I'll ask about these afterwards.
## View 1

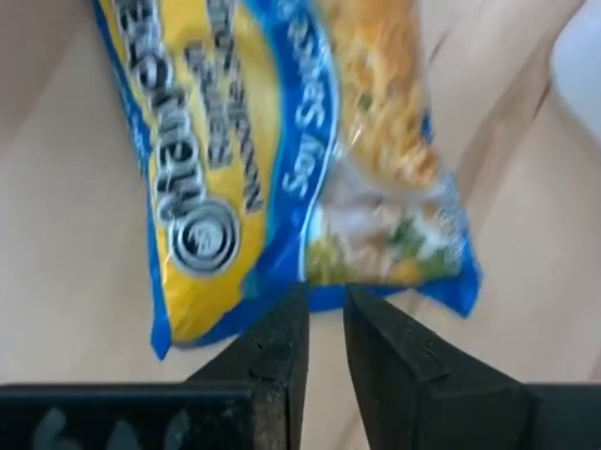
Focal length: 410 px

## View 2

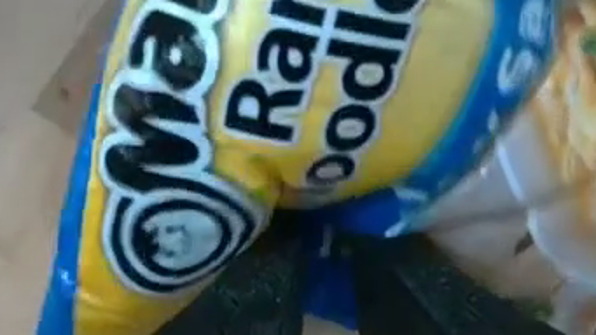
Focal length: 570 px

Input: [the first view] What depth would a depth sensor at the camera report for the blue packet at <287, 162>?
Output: 5.0 inches
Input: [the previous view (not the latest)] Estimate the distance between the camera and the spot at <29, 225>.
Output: 5.4 inches
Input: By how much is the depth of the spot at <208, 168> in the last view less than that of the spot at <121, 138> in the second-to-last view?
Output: 2.9 inches
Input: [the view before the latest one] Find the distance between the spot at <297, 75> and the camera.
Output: 4.9 inches
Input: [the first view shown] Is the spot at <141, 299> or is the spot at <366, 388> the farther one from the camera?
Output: The spot at <141, 299>
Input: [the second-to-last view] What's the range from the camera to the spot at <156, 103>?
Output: 4.5 inches
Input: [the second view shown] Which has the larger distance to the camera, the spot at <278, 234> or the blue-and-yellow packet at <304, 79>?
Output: The spot at <278, 234>
